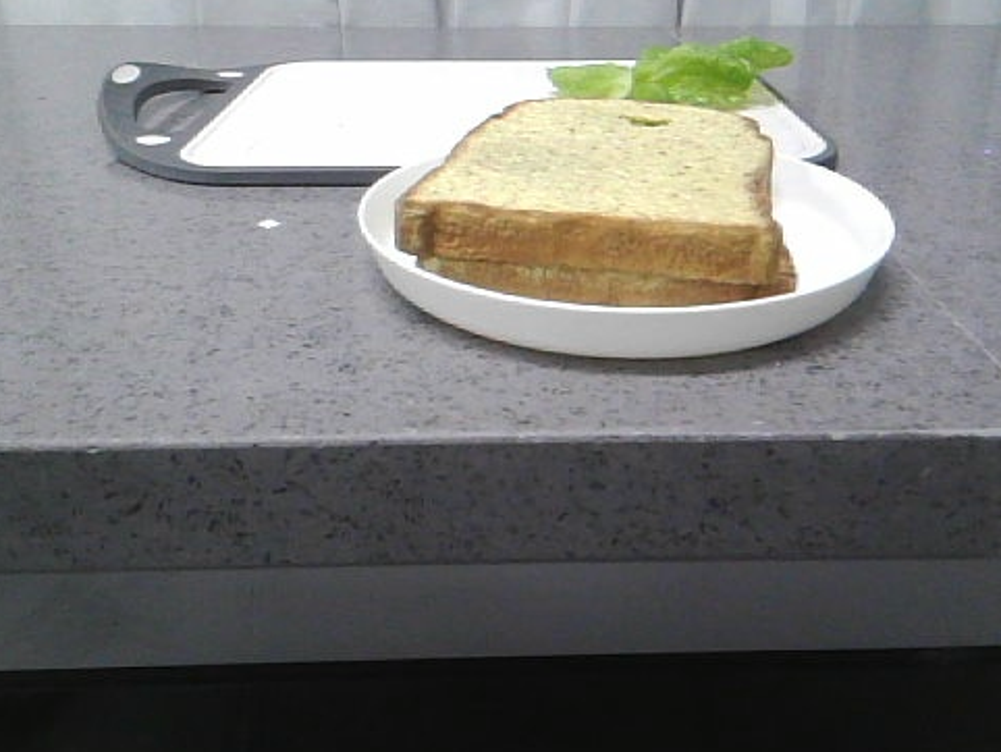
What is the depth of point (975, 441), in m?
0.27
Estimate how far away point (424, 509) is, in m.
0.27
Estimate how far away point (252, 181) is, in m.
0.45
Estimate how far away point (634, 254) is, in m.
0.30
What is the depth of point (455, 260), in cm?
31.4
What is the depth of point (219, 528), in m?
0.27
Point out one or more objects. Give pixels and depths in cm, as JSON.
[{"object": "green lettuce leaf", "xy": [715, 69], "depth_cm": 54.2}, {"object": "white round plate", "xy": [837, 233], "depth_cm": 37.4}]
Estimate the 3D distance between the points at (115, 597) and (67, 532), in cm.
4.1
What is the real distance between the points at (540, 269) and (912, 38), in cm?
68.2
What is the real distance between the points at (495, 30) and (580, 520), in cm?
64.9
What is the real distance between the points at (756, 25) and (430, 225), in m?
0.63
